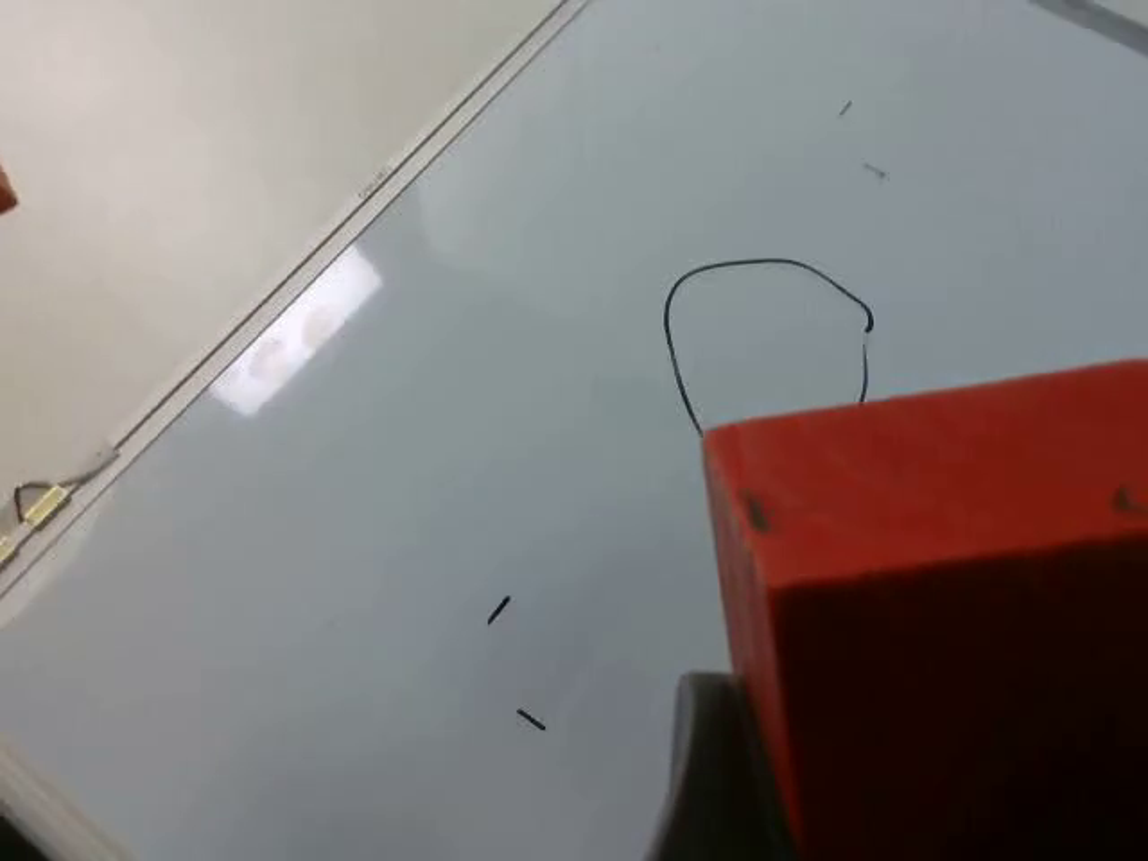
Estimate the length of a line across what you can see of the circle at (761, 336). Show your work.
Physical size ≈ 9.2 cm
Opposite edges: (669, 357), (872, 313)
Apparent size = √((872 − 669)² + (357 − 313)²) = 208 px
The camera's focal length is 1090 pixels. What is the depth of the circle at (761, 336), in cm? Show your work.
Distance = focal length × physical size / apparent size = 1090 × 9.2 / 208 = 48.2 cm
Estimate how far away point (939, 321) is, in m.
0.48
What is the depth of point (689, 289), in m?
0.49
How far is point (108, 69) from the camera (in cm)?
58.1
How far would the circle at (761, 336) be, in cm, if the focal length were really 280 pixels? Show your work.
Distance = focal length × physical size / apparent size = 280 × 9.2 / 208 = 12.4 cm
